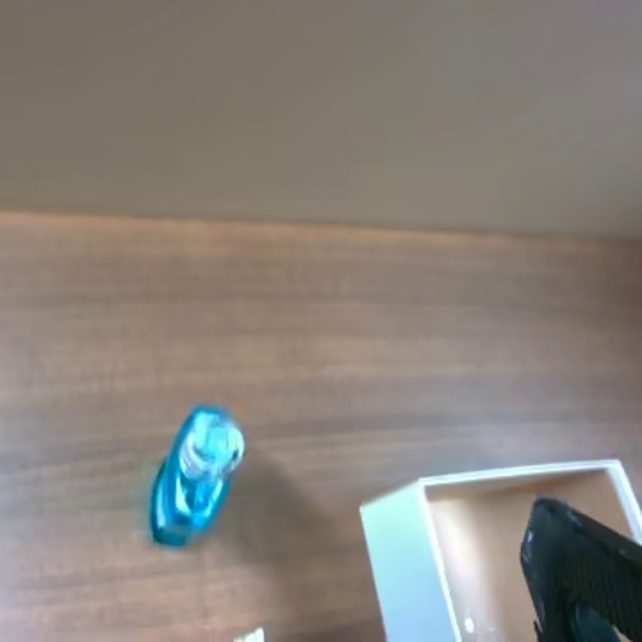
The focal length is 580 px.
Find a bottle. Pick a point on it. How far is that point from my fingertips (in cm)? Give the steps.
Where the fingertips would meet: pixel (242, 527), depth ≈ 9.5 cm
Bottle: pixel (195, 475), depth ≈ 31.9 cm
Ahead = object depth - fingertip depth = 31.9 - 9.5 = 22.4 cm
Right of the fingertips ≈ -2.9 cm
Down from the fingertips ≈ 5.1 cm
Distance = sqrt(ahead^2 + right^2 + down^2) = sqrt(22.4^2 + (-2.9)^2 + 5.1^2) = 23.2 cm
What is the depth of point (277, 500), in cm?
48.5
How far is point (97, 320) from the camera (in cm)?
52.3
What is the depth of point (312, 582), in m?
0.462
